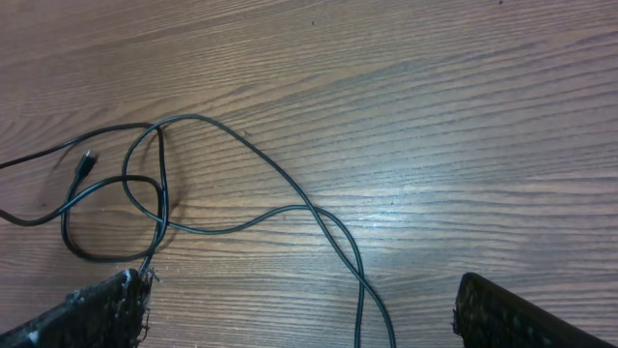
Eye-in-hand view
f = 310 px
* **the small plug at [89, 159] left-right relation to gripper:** left
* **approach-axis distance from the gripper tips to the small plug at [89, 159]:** 25.4 centimetres
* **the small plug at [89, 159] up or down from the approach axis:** down
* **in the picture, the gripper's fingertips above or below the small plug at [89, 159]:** below
